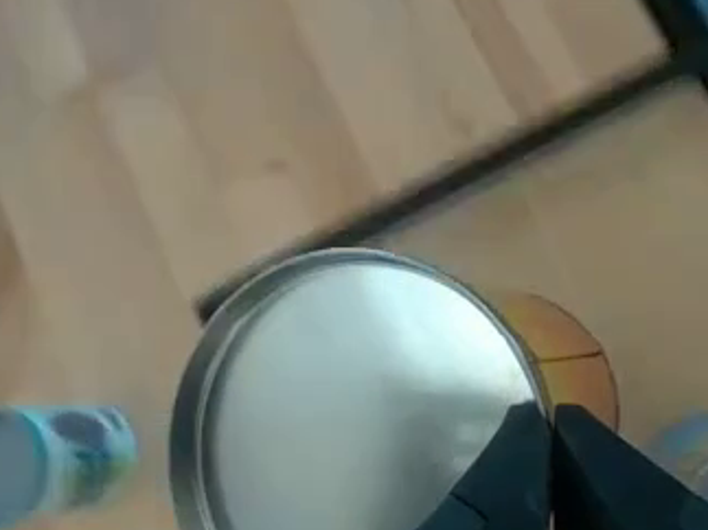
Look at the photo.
Estimate, in the real 3D scene, the distance from the point at (560, 242) to the point at (406, 248).
Answer:
A string stretched from the point at (560, 242) to the point at (406, 248) would measure 5.9 centimetres.
Tell me which of the point at (20, 412) and the point at (606, 189) is more distant from the lens.
Answer:
Ranking the point at (20, 412) and the point at (606, 189) by depth, the farther comes out as the point at (20, 412).
closer one? the point at (660, 419) / the point at (406, 248)
Answer:
Of the point at (660, 419) and the point at (406, 248), the lower depth value goes to the point at (660, 419).
From this vantage point, how far off is the point at (560, 242)?
Answer:
The depth of the point at (560, 242) is 25.9 centimetres.
Find the distance between the point at (42, 498) and the camera.
Answer:
The point at (42, 498) lies at roughly 39.6 centimetres from the camera.
Find the depth of the point at (680, 261).
Answer:
In this image, the depth of the point at (680, 261) is roughly 24.3 centimetres.
Distance from the point at (42, 498) to the point at (660, 419)?
Answer:
A straight line from the point at (660, 419) to the point at (42, 498) would be 32.2 centimetres long.
